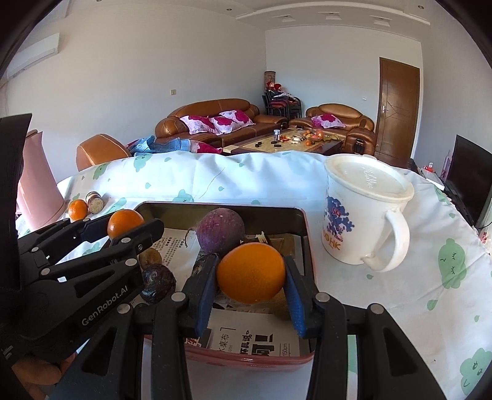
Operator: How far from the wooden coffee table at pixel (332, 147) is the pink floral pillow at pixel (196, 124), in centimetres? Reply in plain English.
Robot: The pink floral pillow at pixel (196, 124) and the wooden coffee table at pixel (332, 147) sit about 164.1 centimeters from each other.
